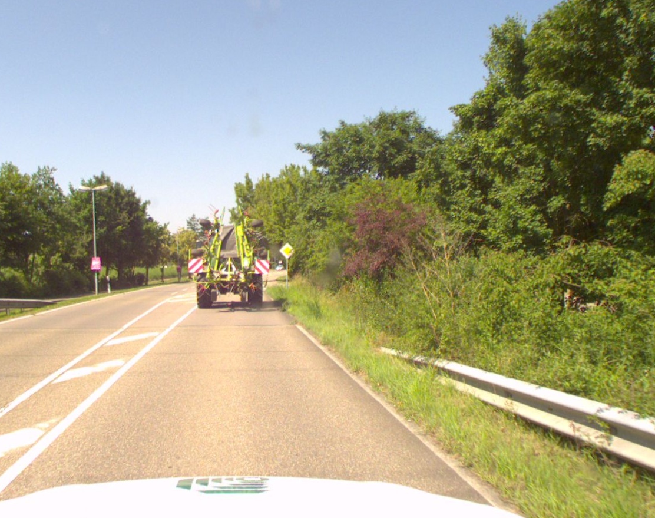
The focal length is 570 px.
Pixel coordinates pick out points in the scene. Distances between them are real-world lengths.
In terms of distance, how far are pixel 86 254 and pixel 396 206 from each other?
3458cm

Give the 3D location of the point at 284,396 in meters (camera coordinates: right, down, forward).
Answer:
(-0.53, 1.55, 6.57)

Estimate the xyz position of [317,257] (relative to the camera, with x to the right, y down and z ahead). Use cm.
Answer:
(-54, -6, 2256)

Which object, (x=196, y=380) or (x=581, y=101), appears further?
(x=581, y=101)

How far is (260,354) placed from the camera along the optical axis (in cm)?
941

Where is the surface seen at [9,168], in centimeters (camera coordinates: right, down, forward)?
(-2255, -637, 3697)

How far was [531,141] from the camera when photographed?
1162 centimetres

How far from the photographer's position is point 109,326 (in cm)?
1357

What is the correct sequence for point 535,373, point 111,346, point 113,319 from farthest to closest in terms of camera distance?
1. point 113,319
2. point 111,346
3. point 535,373

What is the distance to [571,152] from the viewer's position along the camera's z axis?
12.0 meters

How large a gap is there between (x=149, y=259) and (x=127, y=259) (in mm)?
3400

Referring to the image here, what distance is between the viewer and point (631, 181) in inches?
345

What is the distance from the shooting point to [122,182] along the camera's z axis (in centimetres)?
5284

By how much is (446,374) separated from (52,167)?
1551 inches

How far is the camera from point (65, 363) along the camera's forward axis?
832 centimetres

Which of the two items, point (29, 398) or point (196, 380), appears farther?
point (196, 380)

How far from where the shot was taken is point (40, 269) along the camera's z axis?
4300 cm

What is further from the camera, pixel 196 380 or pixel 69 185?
pixel 69 185

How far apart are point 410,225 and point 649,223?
320 inches

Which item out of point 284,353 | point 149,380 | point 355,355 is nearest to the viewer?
point 149,380

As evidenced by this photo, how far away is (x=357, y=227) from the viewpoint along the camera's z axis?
57.8 ft

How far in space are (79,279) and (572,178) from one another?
36.9m

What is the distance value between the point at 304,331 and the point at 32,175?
1322 inches
